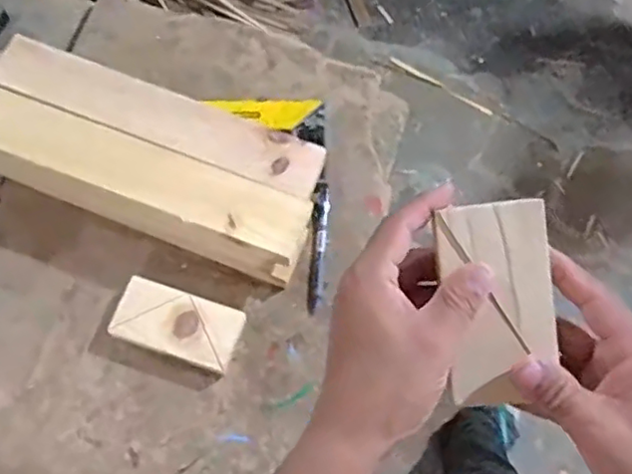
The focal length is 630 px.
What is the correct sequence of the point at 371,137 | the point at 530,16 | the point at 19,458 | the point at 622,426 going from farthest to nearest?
the point at 530,16, the point at 371,137, the point at 19,458, the point at 622,426

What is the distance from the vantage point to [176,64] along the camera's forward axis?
2.459ft

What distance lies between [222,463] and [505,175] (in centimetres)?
122.0

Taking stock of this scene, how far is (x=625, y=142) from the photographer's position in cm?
168.3

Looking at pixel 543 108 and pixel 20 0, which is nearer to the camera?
pixel 20 0

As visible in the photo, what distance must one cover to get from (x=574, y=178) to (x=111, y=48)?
1.251 metres

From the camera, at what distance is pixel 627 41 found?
176.7 cm

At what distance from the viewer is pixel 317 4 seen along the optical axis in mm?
1775

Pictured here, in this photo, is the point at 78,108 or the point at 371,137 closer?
the point at 78,108

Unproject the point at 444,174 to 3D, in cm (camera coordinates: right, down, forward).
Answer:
(32.5, -15.8, 159.1)

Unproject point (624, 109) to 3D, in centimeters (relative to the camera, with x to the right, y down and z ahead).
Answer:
(84.3, -35.0, 171.2)

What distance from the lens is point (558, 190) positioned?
5.337 ft

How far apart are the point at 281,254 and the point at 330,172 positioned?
15.7cm

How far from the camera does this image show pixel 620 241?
5.138 ft

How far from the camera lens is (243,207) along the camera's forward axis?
59.6 cm

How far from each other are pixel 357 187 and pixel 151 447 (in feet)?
1.136

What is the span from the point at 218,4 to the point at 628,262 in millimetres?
1262

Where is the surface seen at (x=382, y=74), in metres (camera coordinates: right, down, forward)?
(0.185, -0.454, 1.744)

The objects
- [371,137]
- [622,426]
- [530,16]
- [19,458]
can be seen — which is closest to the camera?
[622,426]

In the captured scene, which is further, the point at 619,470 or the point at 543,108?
the point at 543,108

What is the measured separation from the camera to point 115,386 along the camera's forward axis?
62.0 centimetres

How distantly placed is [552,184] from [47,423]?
1385mm

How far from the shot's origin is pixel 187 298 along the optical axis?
62.5cm
